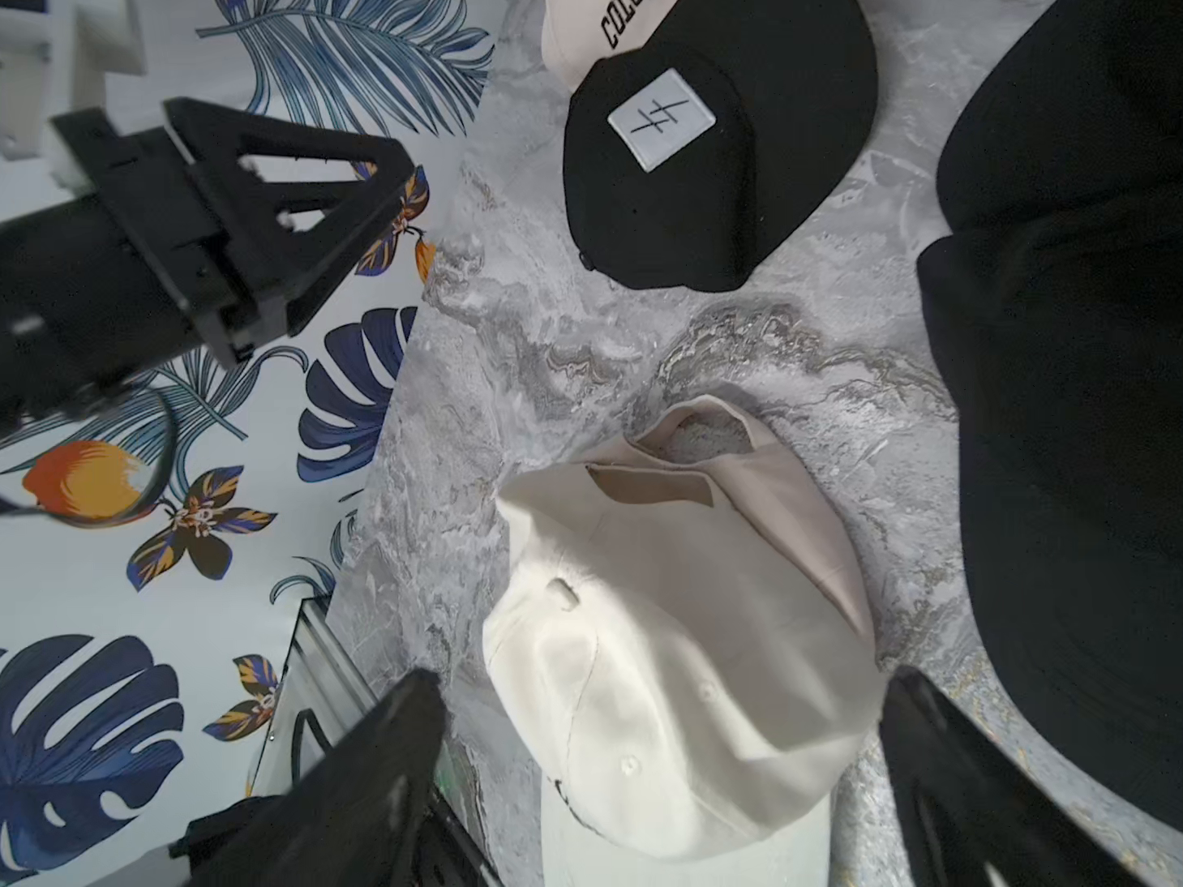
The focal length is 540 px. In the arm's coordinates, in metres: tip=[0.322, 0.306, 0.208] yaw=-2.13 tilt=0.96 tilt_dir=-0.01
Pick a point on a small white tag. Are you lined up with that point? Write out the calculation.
Small white tag: pixel (665, 114)
Spot straight below the gripper: (926, 627)
Error right in the picture ~ -0.096 m
Error up in the picture ~ 0.266 m
Picture right, in the arm's axes = (cos(yaw), sin(yaw)) = (cos(-2.13), sin(-2.13)) = (-0.531, -0.848)
Picture up, in the arm's axes = (-sin(yaw), cos(yaw)) = (0.848, -0.531)
Move = error right * picture right + error up * picture up = -0.096 * (-0.531, -0.848) + 0.266 * (0.848, -0.531) = (0.277, -0.060) m
Target = tip + move = (0.322, 0.306) + (0.277, -0.060) = (0.599, 0.246) m
Distance to move = sqrt(0.277**2 + (-0.060)**2) = 0.283 m
Lined up (within 0.02 m)? 0.283 >= 0.02, so no
